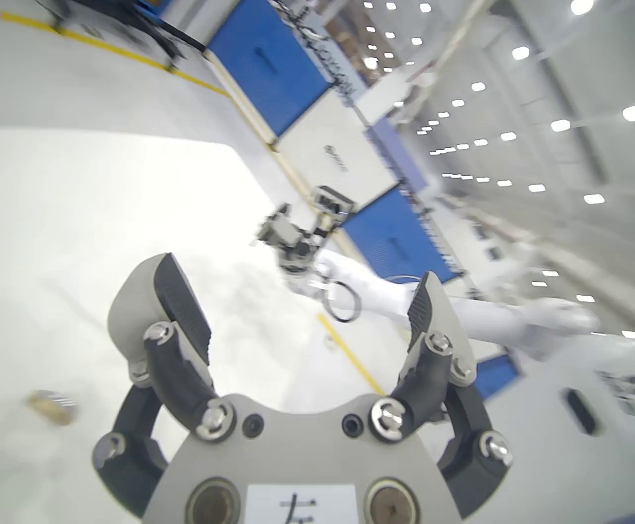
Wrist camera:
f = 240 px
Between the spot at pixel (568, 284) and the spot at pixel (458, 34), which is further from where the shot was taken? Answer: the spot at pixel (568, 284)
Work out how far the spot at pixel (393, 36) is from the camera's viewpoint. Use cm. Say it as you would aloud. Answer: five hundred eleven centimetres
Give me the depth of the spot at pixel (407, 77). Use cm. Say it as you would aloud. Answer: five hundred seventeen centimetres
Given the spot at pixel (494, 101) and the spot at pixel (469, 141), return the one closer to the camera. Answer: the spot at pixel (494, 101)
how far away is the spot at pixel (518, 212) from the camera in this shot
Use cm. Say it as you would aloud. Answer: five hundred eighty-eight centimetres
